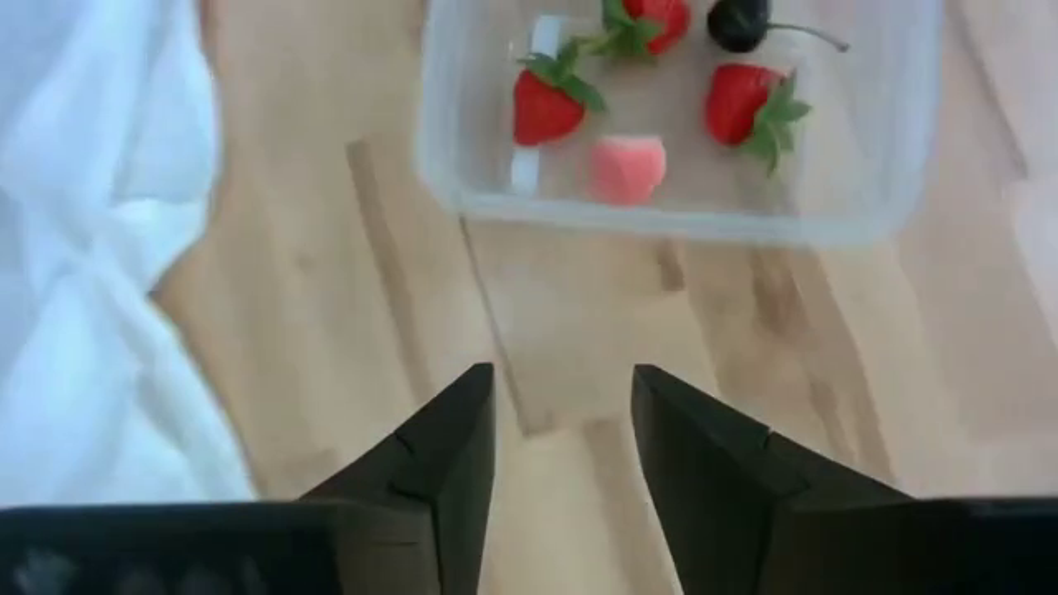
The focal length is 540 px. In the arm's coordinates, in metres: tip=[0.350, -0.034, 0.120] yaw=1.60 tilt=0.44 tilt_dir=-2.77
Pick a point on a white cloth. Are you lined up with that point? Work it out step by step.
White cloth: at (116, 432)
Where the gripper would land: (596, 353)
Error right in the image: about -0.226 m
Error up in the image: about -0.040 m
Image right, in the arm's axes = (cos(yaw), sin(yaw)) = (cos(1.60), sin(1.60)) = (-0.029, 1.000)
Image up, in the arm's axes = (-sin(yaw), cos(yaw)) = (-1.000, -0.029)
Move = error right * image right + error up * image up = -0.226 * (-0.029, 1.000) + (-0.040) * (-1.000, -0.029) = (0.047, -0.225) m
Goal = tip + move = (0.350, -0.034) + (0.047, -0.225) = (0.397, -0.259) m
Length of the move = sqrt(0.047^2 + (-0.225)^2) = 0.230 m
Lined up (within 0.02 m)? 0.230 >= 0.02, so no
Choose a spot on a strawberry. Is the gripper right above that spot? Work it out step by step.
Strawberry: at (754, 109)
Where the gripper would land: (596, 353)
Error right in the image: about 0.065 m
Error up in the image: about 0.100 m
Image right, in the arm's axes = (cos(yaw), sin(yaw)) = (cos(1.60), sin(1.60)) = (-0.029, 1.000)
Image up, in the arm's axes = (-sin(yaw), cos(yaw)) = (-1.000, -0.029)
Move = error right * image right + error up * image up = 0.065 * (-0.029, 1.000) + 0.100 * (-1.000, -0.029) = (-0.102, 0.062) m
Goal = tip + move = (0.350, -0.034) + (-0.102, 0.062) = (0.248, 0.028) m
Length of the move = sqrt((-0.102)^2 + 0.062^2) = 0.119 m
Lined up (within 0.02 m)? 0.119 >= 0.02, so no
